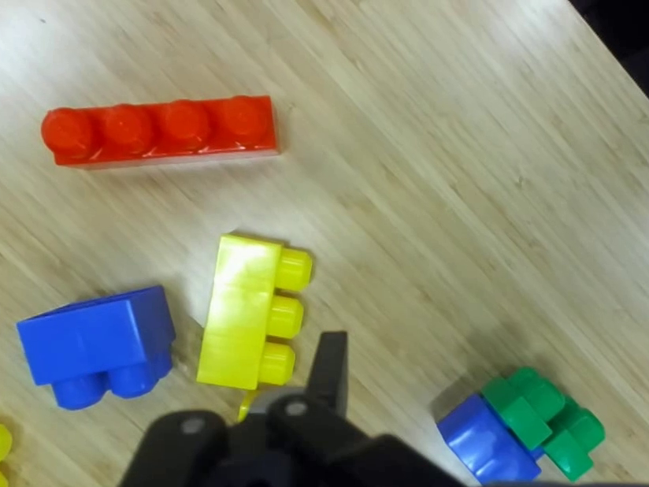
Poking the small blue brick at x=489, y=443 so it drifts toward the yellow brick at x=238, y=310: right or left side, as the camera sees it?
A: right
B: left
A: right
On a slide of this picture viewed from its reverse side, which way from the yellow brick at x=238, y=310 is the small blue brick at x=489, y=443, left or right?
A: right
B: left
B: left
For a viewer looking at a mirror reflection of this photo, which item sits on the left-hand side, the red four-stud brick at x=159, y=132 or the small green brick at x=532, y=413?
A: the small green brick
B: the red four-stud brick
A: the small green brick
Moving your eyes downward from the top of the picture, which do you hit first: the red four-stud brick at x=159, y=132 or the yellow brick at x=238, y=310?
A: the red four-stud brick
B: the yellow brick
A: the red four-stud brick
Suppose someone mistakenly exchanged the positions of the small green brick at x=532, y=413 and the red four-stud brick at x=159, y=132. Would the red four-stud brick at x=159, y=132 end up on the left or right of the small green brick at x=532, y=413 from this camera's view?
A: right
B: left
A: right
